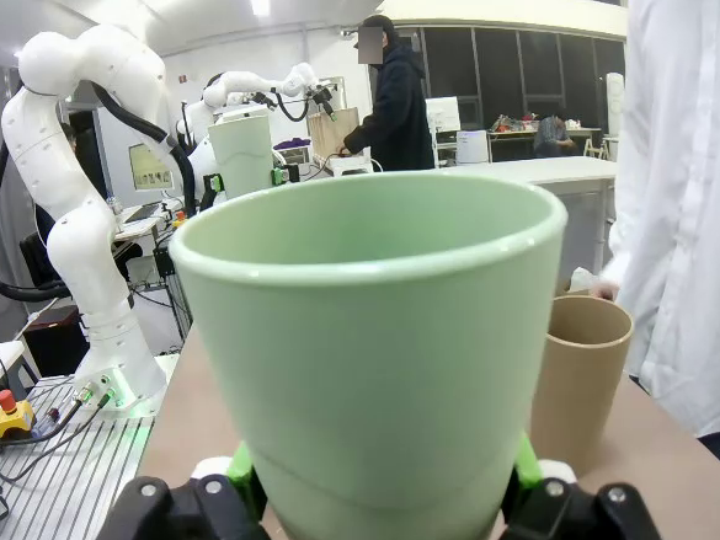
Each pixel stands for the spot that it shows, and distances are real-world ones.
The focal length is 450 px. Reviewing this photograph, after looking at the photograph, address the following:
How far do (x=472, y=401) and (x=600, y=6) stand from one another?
289.23 inches

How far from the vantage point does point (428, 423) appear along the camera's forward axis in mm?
63

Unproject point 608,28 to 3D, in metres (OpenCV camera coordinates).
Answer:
(3.728, -3.660, 5.206)

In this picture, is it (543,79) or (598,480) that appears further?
(543,79)

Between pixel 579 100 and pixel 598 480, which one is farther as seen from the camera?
pixel 579 100

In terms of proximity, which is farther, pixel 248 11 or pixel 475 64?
pixel 475 64

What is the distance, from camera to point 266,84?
208.4 cm

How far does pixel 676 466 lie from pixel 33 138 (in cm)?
99.6

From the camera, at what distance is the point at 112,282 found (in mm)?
737

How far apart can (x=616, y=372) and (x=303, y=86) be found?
208.7 centimetres

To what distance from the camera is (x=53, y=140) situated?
2.018 feet

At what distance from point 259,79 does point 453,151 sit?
12.244 ft

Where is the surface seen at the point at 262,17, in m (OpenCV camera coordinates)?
(-1.178, -3.095, 4.711)

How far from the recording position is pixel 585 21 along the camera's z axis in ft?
17.053

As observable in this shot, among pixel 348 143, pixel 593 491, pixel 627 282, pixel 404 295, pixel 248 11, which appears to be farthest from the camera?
pixel 248 11

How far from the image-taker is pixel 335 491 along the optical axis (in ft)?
0.232

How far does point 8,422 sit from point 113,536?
92.6 cm

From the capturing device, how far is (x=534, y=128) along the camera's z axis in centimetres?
617.0

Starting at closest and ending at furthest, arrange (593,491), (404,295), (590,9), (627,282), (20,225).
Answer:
(404,295) → (593,491) → (627,282) → (20,225) → (590,9)

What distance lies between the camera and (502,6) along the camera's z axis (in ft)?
17.135

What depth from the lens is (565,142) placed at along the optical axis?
19.563 feet

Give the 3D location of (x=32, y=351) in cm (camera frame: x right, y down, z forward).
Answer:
(-181.3, 43.3, 194.2)

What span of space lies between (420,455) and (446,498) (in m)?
0.016
